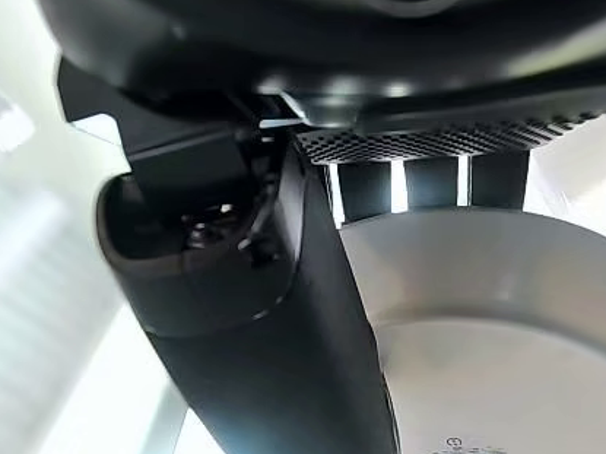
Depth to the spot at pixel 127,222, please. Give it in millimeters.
62 mm
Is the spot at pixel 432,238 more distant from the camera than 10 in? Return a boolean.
False
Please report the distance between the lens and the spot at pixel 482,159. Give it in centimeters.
11.7 cm
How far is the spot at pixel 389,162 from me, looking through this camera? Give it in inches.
4.7 in
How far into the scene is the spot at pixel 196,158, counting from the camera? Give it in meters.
0.058 m
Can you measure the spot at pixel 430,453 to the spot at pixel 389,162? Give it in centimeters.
10.1 cm
